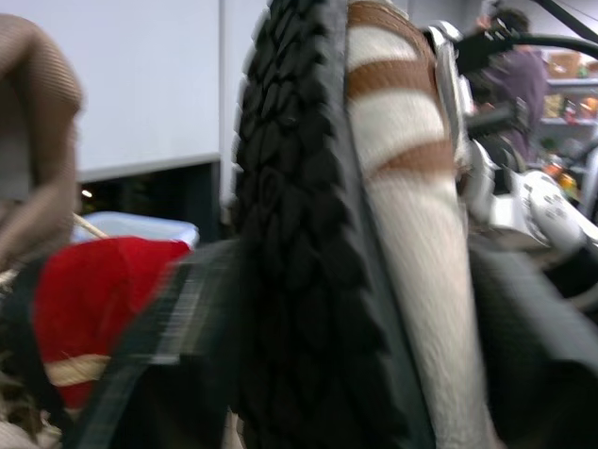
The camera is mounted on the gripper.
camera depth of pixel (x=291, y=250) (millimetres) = 77
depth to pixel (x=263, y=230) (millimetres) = 90
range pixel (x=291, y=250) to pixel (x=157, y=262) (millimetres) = 93
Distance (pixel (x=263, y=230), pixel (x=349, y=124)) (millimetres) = 32
